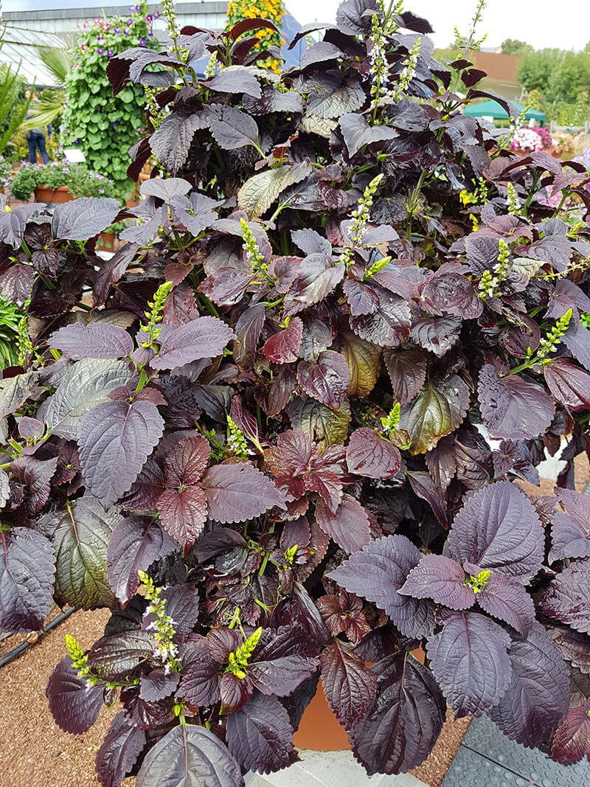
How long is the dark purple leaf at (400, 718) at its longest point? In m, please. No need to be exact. 0.11 m.
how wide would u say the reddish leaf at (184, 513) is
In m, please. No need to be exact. 0.04 m.
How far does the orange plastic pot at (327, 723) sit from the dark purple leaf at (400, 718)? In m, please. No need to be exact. 0.27 m.
